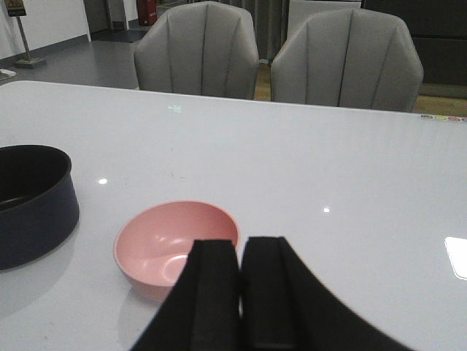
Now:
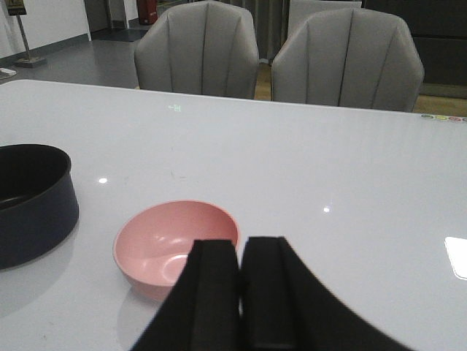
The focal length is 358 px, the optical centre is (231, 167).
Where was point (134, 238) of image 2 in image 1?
[135, 238]
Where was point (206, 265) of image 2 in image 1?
on the gripper
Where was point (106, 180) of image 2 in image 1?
[106, 180]
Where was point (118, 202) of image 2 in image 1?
[118, 202]
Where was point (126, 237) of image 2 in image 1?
[127, 237]
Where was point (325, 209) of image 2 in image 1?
[325, 209]
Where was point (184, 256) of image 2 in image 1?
[184, 256]
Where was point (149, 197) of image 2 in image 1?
[149, 198]
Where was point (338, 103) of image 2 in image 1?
[337, 103]
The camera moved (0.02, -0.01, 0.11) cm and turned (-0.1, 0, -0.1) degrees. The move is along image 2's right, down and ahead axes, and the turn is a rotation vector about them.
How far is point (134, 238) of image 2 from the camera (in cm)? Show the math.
In image 1: (135, 238)
Lens distortion: small
Without the rotation = (135, 238) rotated by (0.1, 0, 0.1) degrees = (135, 237)
Shift in x = 135 − 134 = 1 px, too small to triangulate
Estimated depth ≈ 41.2 cm
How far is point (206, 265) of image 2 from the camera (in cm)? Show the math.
In image 1: it moves with the camera, so can't triangulate
Estimated depth ≈ 9.6 cm
